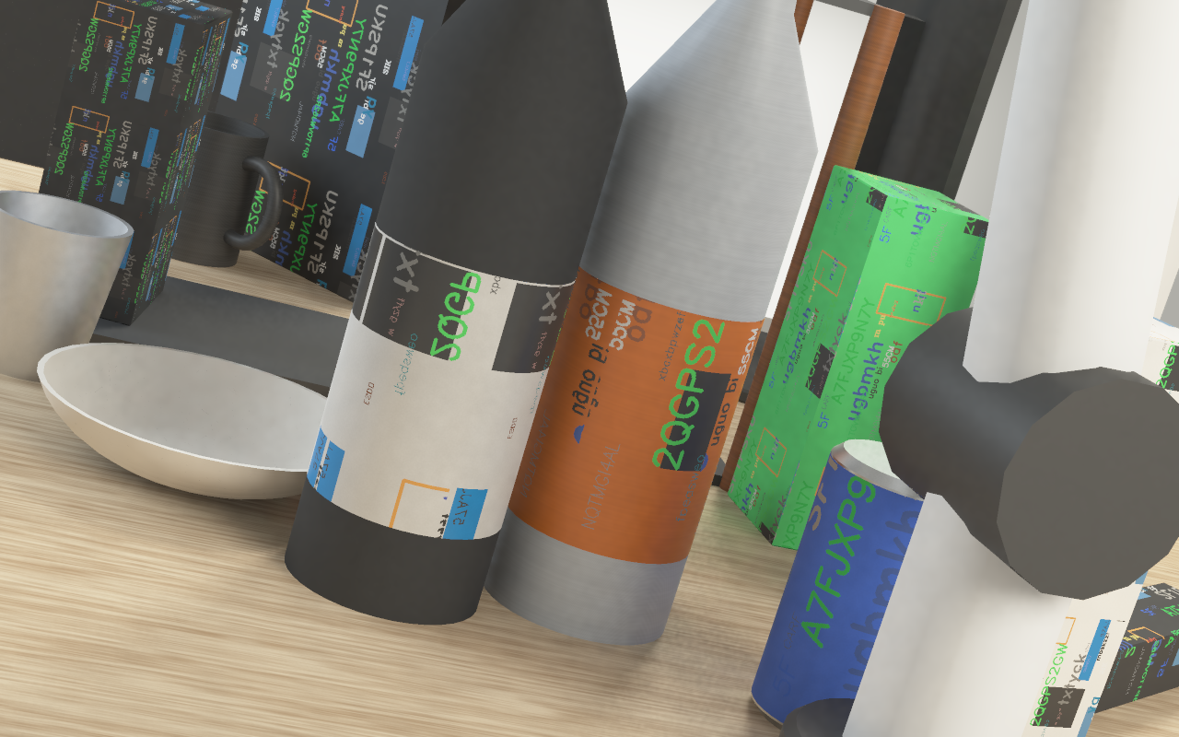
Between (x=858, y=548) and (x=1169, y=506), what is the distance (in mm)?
151

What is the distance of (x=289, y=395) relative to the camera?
3.488 feet

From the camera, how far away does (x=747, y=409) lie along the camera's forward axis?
121.8 centimetres

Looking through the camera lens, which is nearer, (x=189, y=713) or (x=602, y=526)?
(x=189, y=713)

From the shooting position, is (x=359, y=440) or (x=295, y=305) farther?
(x=295, y=305)

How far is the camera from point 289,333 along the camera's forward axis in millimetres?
1257

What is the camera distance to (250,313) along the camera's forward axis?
4.176 ft

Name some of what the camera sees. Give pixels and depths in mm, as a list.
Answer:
- box (135,127): 1144 mm

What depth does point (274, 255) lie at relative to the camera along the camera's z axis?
1446 mm

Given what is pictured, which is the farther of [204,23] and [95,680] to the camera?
[204,23]

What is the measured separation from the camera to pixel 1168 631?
42.65 inches

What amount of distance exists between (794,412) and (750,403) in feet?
0.208

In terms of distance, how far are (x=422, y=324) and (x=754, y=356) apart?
0.731m

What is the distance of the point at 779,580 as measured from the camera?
3.593 ft

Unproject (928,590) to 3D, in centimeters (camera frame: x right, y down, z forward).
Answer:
(12.5, 8.2, 77.7)

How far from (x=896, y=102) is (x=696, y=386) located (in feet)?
2.065

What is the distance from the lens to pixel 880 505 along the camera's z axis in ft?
2.833

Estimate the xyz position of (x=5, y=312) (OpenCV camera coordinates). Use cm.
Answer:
(-28.8, -2.8, 103.9)
